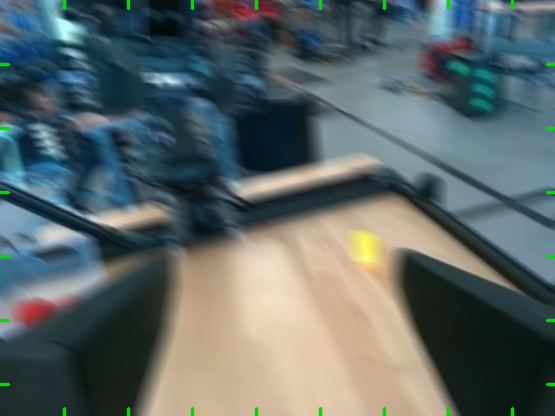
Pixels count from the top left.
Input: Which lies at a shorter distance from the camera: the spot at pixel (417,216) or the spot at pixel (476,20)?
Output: The spot at pixel (417,216).
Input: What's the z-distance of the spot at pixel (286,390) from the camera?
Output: 15.3 inches.
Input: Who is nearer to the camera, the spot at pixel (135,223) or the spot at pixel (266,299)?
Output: The spot at pixel (266,299).
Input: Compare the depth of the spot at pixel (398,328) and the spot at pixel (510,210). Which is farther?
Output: The spot at pixel (510,210).
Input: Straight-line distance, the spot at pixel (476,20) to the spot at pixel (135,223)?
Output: 162.6 inches.
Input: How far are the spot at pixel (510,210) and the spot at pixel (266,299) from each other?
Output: 80.2 inches.
